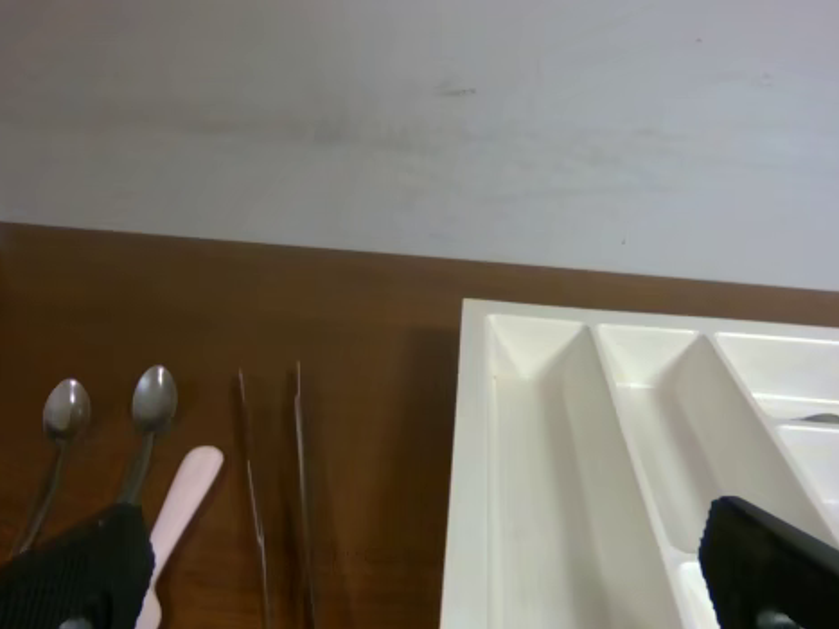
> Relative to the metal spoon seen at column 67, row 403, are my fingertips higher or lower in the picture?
Lower.
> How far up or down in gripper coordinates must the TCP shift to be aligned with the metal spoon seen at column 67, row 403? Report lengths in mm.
131mm down.
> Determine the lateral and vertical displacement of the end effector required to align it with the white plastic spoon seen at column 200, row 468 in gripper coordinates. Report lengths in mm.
133mm to the left / 149mm down.
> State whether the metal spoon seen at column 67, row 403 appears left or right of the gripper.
Left.
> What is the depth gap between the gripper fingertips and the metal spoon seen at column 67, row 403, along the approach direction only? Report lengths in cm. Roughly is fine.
23cm.
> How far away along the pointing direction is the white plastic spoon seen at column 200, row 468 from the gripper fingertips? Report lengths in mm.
192mm.
